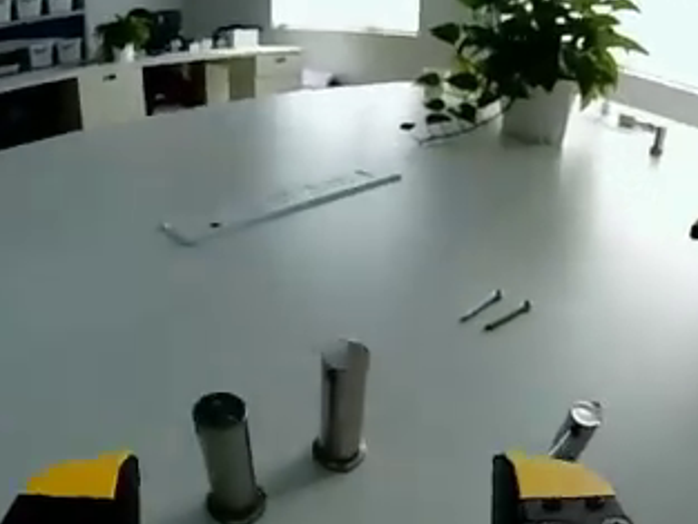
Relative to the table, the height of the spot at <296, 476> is 0.0 cm.
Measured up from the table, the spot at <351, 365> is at 6.3 cm.
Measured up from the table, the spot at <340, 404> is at 4.4 cm.
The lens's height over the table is 18.5 cm.
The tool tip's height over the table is 7.8 cm.
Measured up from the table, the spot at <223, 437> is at 5.7 cm.
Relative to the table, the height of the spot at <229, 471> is 3.7 cm.
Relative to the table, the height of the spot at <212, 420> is 6.3 cm.
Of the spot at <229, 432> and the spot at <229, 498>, the spot at <229, 432> is higher.
